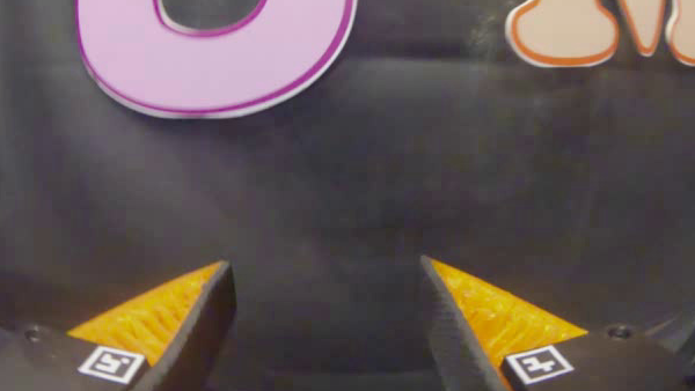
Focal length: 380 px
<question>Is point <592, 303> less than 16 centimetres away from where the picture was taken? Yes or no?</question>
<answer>no</answer>
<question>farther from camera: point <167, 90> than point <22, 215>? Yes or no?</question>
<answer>no</answer>
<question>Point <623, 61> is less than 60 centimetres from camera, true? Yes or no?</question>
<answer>yes</answer>
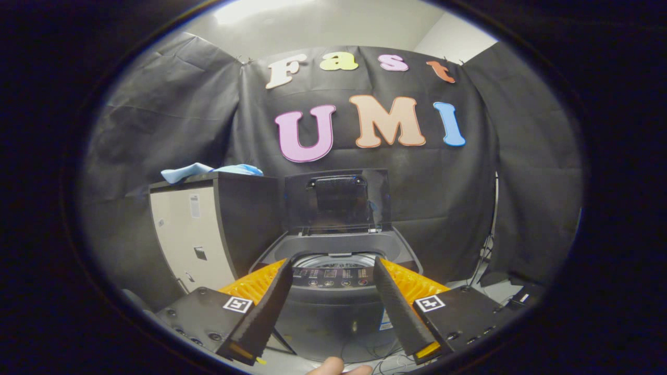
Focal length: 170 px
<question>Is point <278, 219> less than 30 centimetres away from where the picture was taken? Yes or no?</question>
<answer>no</answer>
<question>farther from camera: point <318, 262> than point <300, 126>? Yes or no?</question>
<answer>no</answer>
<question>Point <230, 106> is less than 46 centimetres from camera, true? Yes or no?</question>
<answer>no</answer>
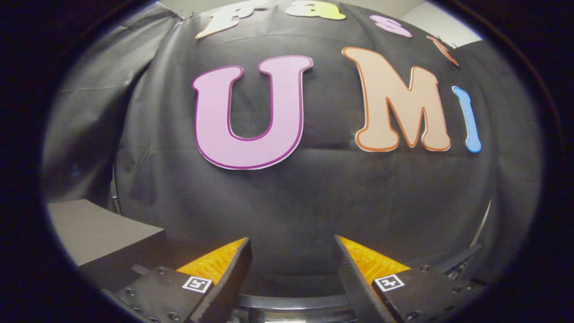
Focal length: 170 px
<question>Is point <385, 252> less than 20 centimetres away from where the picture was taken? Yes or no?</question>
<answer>no</answer>
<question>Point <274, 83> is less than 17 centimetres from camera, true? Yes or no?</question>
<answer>no</answer>
